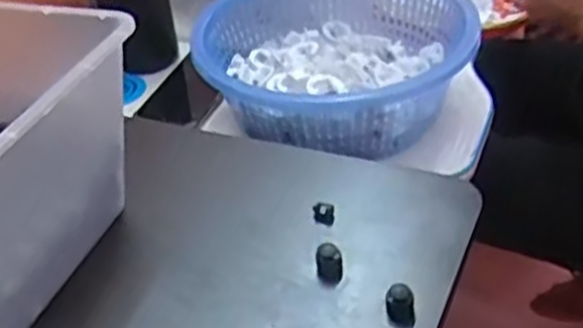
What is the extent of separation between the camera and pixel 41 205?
0.481 meters

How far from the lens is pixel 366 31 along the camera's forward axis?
891 mm

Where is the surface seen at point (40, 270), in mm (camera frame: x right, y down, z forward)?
(-151, 64, 472)

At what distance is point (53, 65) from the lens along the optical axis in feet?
1.893

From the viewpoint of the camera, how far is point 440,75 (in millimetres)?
735

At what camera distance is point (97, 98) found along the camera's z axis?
0.519 m

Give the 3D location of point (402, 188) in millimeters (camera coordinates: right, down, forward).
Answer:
(80, 18, 571)

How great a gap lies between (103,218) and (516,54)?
0.641 m

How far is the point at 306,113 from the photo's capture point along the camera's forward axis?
0.691 meters

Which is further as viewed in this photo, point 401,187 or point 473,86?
point 473,86

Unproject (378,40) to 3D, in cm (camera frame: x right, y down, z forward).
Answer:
(9.7, -13.9, 88.6)

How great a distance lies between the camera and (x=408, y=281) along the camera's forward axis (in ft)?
1.670

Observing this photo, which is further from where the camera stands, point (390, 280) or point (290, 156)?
point (290, 156)

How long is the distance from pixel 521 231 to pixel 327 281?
2.488ft

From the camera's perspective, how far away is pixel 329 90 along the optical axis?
69.1 centimetres

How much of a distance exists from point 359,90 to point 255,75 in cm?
11.7

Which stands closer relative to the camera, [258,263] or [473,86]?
[258,263]

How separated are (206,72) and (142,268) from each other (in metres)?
0.238

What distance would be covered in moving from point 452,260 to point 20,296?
272mm

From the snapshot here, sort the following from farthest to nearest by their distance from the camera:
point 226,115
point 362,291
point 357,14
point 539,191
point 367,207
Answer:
point 539,191 > point 357,14 > point 226,115 > point 367,207 > point 362,291

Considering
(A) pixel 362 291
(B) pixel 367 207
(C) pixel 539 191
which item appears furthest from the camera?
(C) pixel 539 191

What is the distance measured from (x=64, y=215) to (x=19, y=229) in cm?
4.1

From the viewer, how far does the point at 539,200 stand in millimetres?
1165
